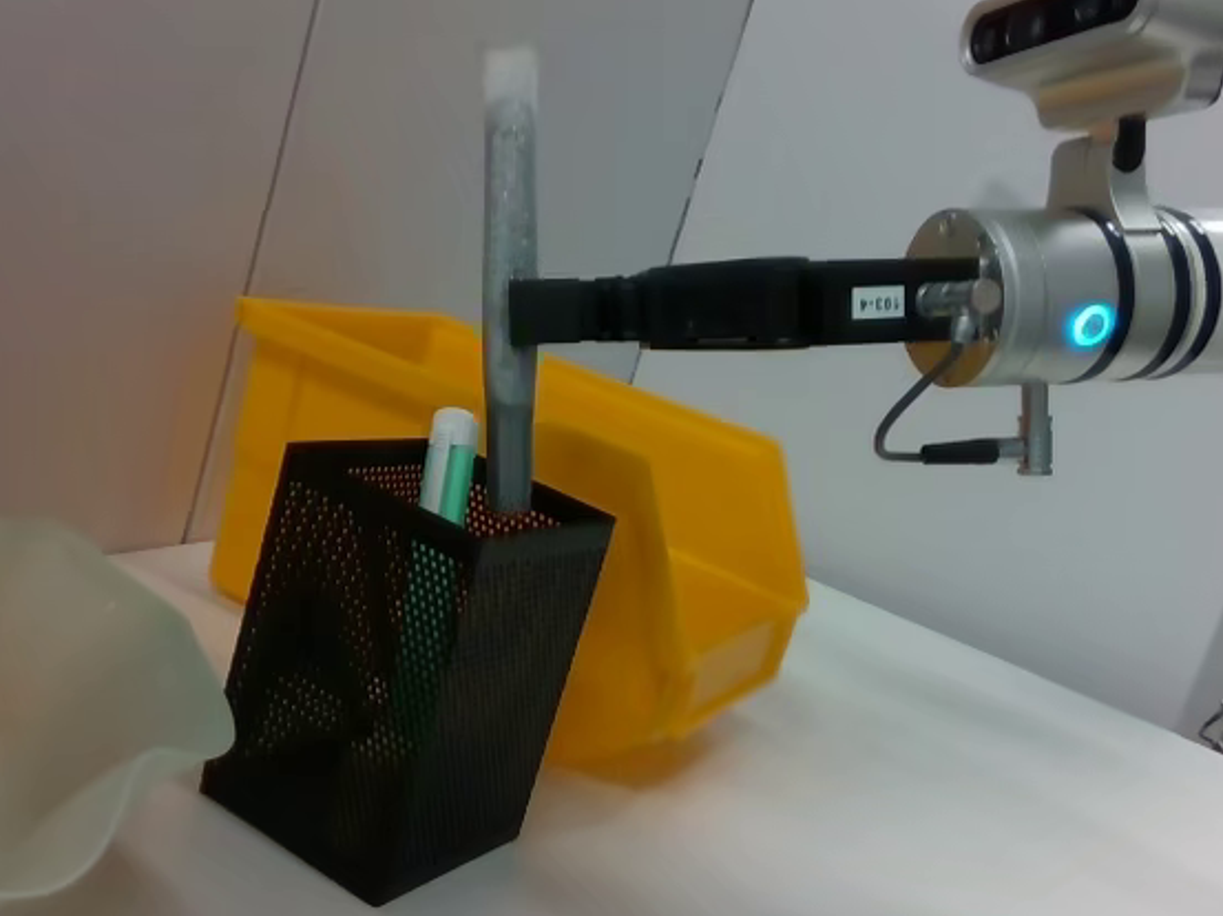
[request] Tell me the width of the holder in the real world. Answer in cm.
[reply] 9.7 centimetres
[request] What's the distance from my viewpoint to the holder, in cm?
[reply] 36.1 centimetres
